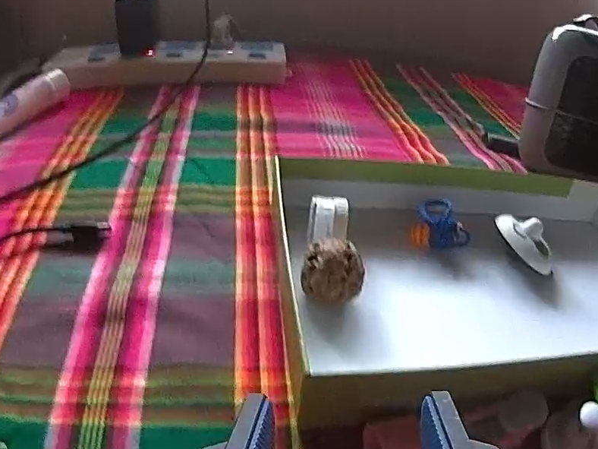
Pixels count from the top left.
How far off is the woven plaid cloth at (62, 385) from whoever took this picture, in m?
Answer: 0.163 meters.
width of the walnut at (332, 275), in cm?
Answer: 2.8 centimeters.
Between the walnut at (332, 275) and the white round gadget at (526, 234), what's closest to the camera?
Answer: The walnut.
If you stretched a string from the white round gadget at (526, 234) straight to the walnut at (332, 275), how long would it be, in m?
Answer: 0.122 meters.
